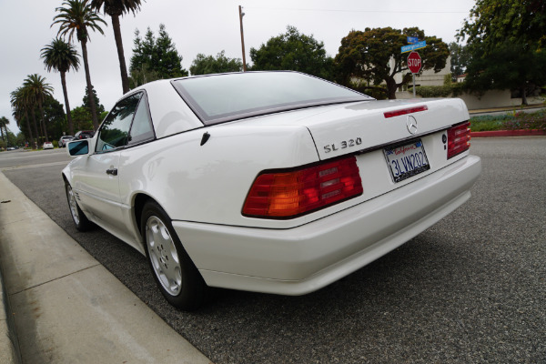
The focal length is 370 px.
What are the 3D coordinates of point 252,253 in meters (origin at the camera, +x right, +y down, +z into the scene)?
(-0.09, 0.32, 1.62)

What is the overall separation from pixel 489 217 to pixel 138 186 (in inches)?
116

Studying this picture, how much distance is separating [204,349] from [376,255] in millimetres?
980

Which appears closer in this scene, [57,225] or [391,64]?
[57,225]

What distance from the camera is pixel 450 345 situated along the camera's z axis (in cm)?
164

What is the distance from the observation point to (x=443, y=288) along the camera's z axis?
212 cm

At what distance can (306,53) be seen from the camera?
142 ft

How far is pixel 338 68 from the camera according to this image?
37094 millimetres

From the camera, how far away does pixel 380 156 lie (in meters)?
1.82

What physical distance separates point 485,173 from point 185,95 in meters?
4.48

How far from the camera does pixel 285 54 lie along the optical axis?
4372cm

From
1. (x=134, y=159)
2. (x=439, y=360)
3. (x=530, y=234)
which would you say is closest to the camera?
(x=439, y=360)

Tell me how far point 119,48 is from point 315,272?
886 inches

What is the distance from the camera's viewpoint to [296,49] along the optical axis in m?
43.2

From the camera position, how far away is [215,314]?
84.4 inches

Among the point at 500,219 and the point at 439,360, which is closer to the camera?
the point at 439,360

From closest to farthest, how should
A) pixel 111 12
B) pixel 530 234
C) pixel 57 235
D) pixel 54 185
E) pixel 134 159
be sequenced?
1. pixel 134 159
2. pixel 530 234
3. pixel 57 235
4. pixel 54 185
5. pixel 111 12

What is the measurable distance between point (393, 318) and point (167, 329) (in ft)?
4.02

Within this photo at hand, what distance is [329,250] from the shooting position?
1.57m

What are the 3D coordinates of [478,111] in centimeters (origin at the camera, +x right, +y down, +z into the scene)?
(1545, -531, 2764)

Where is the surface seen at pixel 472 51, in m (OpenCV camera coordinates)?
(9.57, -6.25, 17.58)

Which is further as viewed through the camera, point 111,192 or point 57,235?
point 57,235

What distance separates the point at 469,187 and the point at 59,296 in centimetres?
296
